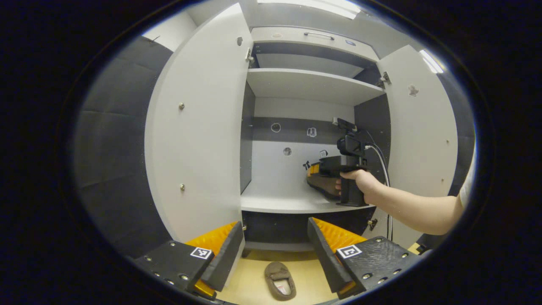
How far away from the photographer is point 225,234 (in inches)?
4.16

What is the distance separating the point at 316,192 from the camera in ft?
1.587

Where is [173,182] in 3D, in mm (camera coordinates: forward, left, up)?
(119, 109, -36)

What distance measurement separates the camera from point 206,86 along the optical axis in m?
0.162

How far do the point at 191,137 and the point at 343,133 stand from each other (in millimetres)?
596

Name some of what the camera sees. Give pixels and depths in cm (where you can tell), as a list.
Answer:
- pale wood floor [258, 271]
- white shoe cabinet [313, 84]: 40.8 cm

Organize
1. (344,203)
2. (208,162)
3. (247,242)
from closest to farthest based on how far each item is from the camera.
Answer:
1. (208,162)
2. (344,203)
3. (247,242)

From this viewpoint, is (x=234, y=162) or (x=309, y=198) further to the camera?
(x=309, y=198)

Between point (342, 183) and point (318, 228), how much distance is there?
0.237 m

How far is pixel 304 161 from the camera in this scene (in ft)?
1.886

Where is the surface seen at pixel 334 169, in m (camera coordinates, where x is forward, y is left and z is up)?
(0.303, -0.154, -0.043)

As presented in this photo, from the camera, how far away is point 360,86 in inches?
13.39

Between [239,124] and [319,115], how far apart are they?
37.9cm

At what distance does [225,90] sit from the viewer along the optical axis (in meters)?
0.231

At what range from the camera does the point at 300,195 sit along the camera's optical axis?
463mm

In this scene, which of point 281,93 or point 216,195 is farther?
point 281,93

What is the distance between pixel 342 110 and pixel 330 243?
2.071 feet

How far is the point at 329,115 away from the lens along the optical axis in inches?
21.74
